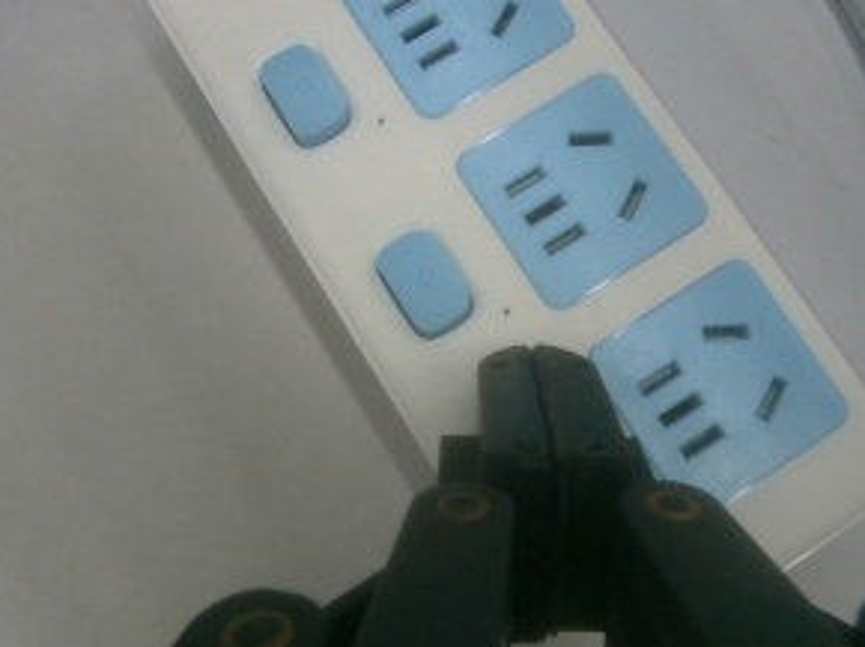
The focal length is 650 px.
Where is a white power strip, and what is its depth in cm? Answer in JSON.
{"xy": [508, 213], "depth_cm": 11.5}
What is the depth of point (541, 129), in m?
0.117
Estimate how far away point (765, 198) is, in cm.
14.6
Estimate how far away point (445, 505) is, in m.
0.072
